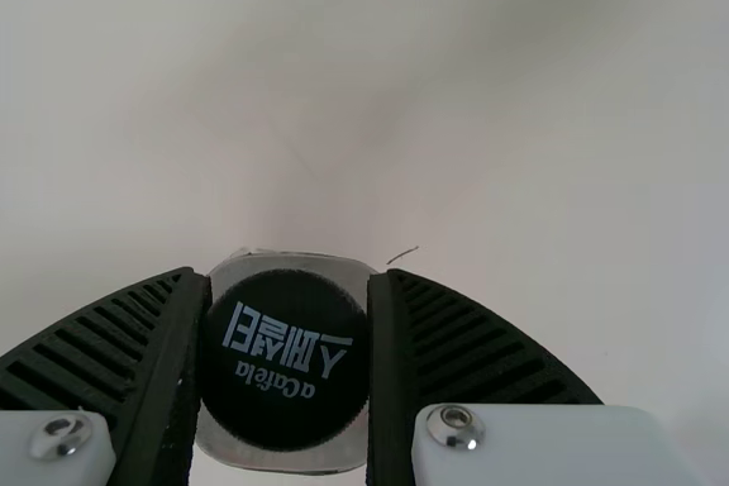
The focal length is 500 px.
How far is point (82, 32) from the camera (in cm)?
31.4
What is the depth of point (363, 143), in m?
0.312
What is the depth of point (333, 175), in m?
0.305
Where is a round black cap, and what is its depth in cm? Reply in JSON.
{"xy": [286, 336], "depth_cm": 10.6}
